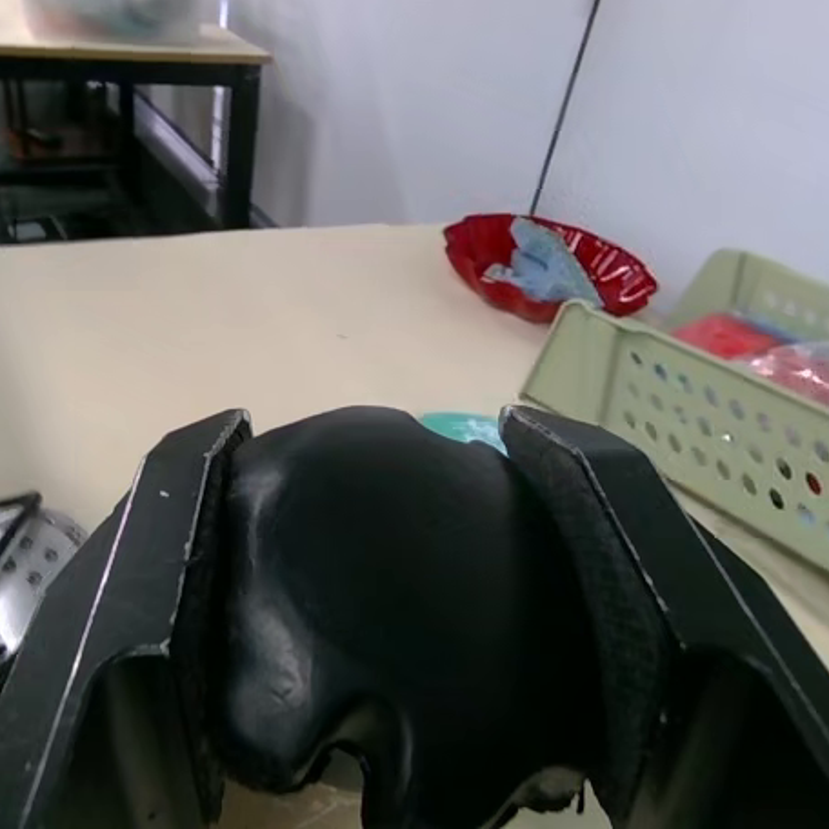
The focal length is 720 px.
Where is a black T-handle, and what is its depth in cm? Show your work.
Pixel: (389, 593)
Opposite edges: (224, 618), (588, 618)
Span in the image = 588 - 224 = 364 px
True span ~ 3.6 cm
Depth = focal length * true span / span in the image = 720 * 3.6 / 364 = 7.1 cm
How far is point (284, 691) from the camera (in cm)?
6.3
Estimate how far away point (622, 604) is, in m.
0.063
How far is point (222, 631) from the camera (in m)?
0.068
